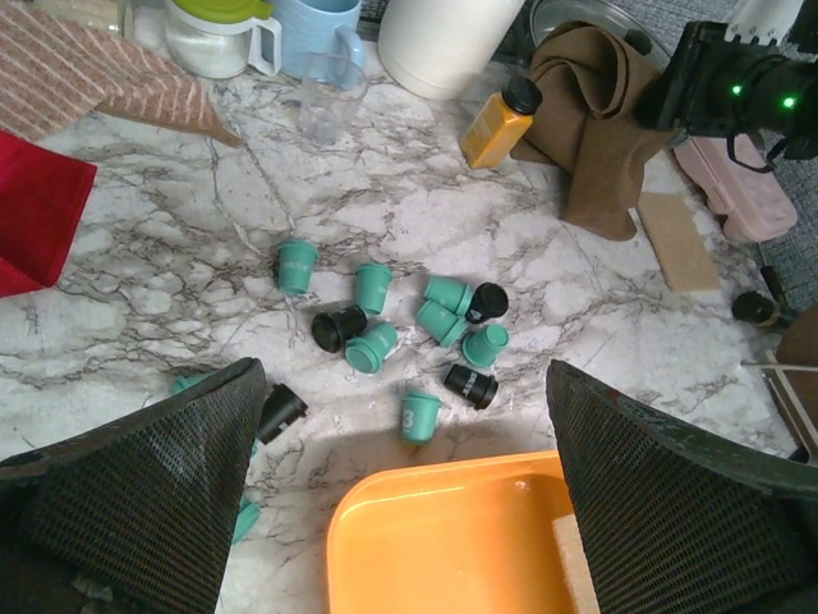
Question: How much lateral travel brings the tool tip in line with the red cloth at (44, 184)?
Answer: Left: 29.1 centimeters

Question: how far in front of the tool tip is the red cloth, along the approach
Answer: Roughly 25.4 centimeters

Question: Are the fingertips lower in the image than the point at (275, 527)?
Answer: No

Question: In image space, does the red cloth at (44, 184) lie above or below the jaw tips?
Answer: Above

